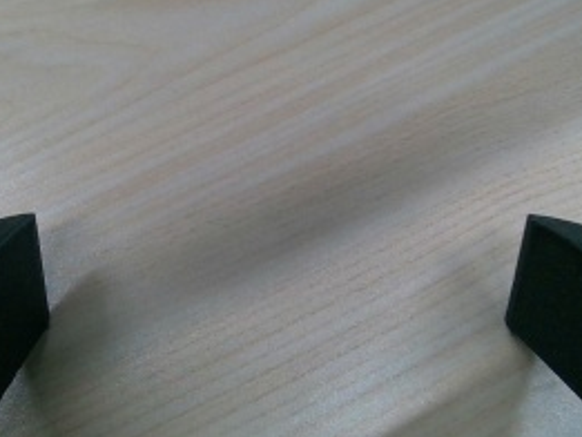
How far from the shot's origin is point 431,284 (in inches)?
5.70

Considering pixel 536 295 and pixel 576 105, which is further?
pixel 576 105

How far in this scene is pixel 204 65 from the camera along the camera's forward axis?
0.169 metres

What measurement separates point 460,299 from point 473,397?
1.03 inches

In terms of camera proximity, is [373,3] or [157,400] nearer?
[157,400]

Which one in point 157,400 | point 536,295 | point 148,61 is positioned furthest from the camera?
point 148,61

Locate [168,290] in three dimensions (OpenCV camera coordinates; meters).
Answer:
(-0.035, 0.021, 0.135)

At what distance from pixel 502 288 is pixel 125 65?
0.142 m

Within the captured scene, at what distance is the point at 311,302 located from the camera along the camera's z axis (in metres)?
0.139

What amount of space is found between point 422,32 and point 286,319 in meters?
0.117

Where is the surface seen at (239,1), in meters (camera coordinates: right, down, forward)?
(-0.020, -0.082, 0.179)

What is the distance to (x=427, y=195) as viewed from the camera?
15.7cm

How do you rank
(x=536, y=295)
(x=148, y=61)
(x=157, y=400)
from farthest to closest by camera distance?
(x=148, y=61) → (x=157, y=400) → (x=536, y=295)

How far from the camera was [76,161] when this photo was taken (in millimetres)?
149

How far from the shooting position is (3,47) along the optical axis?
164mm

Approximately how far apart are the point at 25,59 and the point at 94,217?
0.072 metres

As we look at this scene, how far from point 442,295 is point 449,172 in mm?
41

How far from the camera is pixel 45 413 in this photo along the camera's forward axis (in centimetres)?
11.8

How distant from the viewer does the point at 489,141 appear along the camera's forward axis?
0.549 ft

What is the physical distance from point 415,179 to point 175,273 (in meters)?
0.081

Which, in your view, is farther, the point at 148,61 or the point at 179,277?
the point at 148,61

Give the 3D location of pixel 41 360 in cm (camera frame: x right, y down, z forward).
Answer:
(-6.7, 3.8, 12.3)

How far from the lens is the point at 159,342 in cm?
12.9
